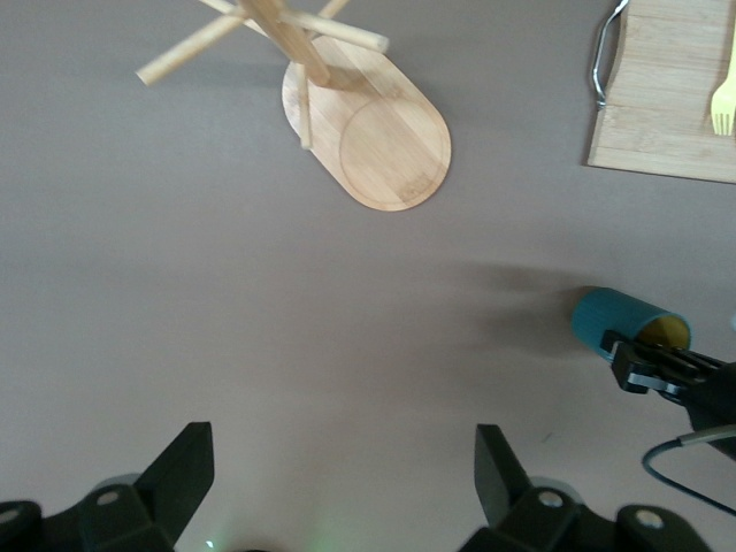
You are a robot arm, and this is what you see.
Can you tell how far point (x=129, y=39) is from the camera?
around 20.1 inches
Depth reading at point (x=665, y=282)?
around 21.6 inches
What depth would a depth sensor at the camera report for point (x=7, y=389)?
around 24.5 inches
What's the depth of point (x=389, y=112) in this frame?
around 19.9 inches
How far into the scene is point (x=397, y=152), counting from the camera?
around 20.3 inches
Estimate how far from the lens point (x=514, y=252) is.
around 21.6 inches
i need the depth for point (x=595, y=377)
around 22.9 inches
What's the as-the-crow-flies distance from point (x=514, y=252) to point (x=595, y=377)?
around 8.0 inches
